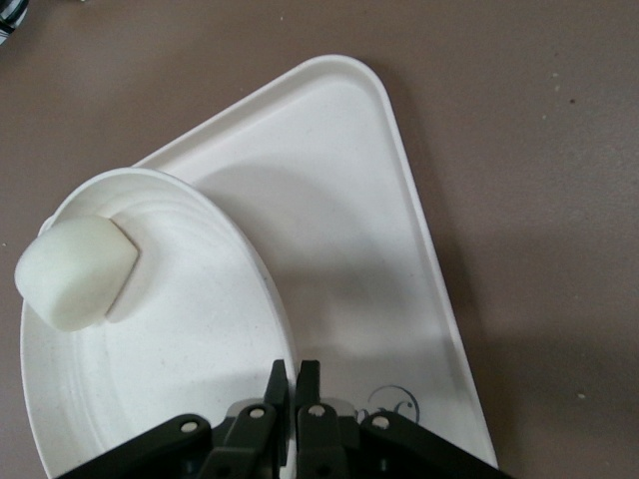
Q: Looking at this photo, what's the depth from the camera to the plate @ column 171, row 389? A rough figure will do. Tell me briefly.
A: Close to 216 millimetres.
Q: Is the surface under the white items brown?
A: Yes, the surface is a brown colour.
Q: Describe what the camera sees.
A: A white tray with rounded corners lies on a brown surface, with a round white dish overlapping its left side. A smooth, pale, rounded object sits at the dish's edge. The black jaws of a gripper reach in from the bottom of the picture.
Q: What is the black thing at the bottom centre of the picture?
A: It is the gripper, with two black jaws held together.
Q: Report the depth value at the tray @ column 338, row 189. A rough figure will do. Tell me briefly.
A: Approximately 190 millimetres.
